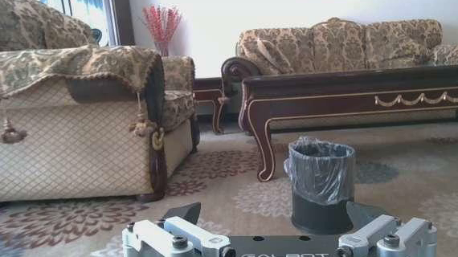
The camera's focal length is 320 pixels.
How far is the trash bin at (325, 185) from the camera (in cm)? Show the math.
Actual size ≈ 19.7 cm
Edge pixels: (292, 185), (353, 185)
Apparent size = 353 - 292 = 61 px
Depth = focal length * actual size / apparent size = 320 * 19.7 / 61 = 103.3 cm
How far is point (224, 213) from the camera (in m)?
1.238
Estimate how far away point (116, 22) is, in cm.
299.6
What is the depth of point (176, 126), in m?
1.627
